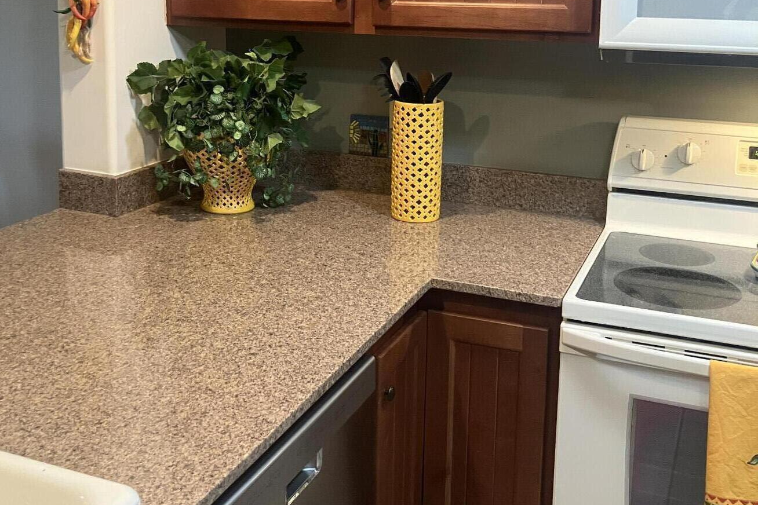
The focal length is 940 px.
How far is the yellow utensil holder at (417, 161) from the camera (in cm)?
232.8
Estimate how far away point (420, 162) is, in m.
2.27
